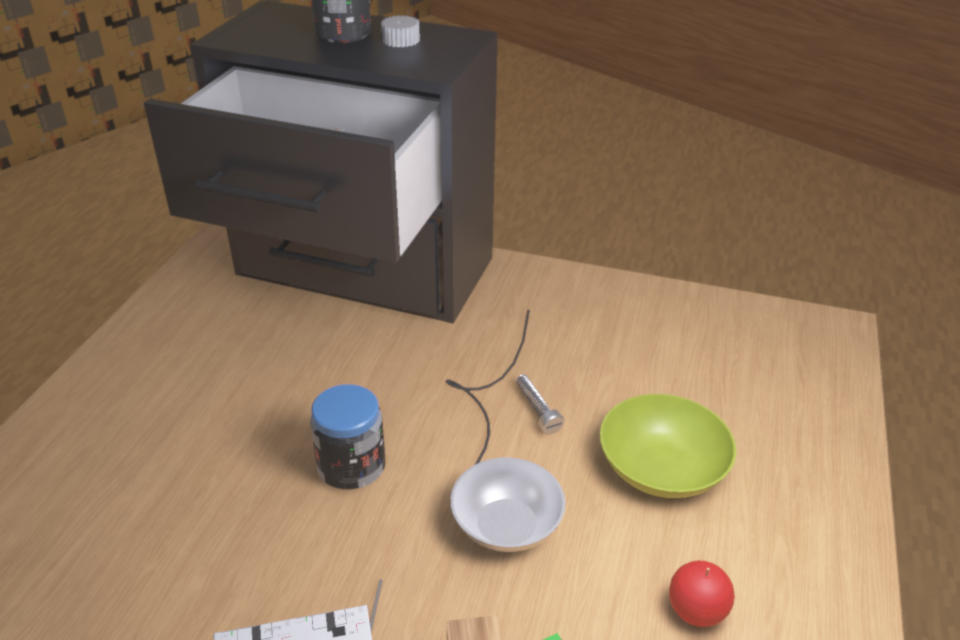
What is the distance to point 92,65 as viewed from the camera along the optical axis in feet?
9.86

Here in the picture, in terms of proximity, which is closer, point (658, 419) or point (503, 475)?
point (503, 475)

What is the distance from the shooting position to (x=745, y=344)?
121.1 cm

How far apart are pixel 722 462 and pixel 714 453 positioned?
0.02m

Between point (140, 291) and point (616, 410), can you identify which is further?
point (140, 291)

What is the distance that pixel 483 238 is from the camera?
1.29 metres

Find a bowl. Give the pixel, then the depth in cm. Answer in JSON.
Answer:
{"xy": [507, 504], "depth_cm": 98.4}

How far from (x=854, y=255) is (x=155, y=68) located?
2427 millimetres

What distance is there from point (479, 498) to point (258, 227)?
0.41 m

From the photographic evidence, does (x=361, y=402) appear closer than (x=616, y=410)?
Yes

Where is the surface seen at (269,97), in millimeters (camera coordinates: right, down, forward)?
(-275, -291, 1168)

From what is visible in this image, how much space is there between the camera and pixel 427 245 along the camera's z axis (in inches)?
45.54

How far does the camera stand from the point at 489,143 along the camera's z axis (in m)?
1.22

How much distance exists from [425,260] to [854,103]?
7.556 ft

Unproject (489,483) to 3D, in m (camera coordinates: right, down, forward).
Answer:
(0.011, 0.181, 0.990)

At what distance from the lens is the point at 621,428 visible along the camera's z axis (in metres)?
1.05

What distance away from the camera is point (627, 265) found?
253.9 centimetres

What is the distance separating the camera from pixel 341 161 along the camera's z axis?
0.97 meters
